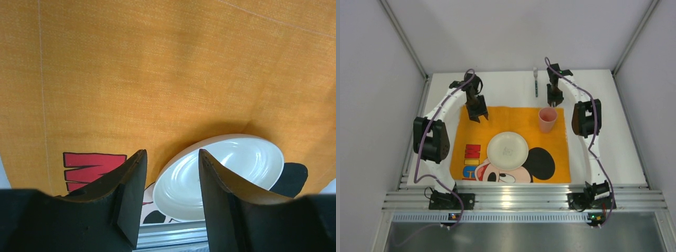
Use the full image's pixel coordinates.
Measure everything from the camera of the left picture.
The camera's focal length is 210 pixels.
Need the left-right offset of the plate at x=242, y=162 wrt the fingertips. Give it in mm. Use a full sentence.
The left/right gap between the gripper fingers and the plate at x=242, y=162 measures 108 mm right.

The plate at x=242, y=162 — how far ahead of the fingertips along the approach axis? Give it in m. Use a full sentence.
Along the tool axis, the plate at x=242, y=162 sits beyond the tool tip by 0.078 m.

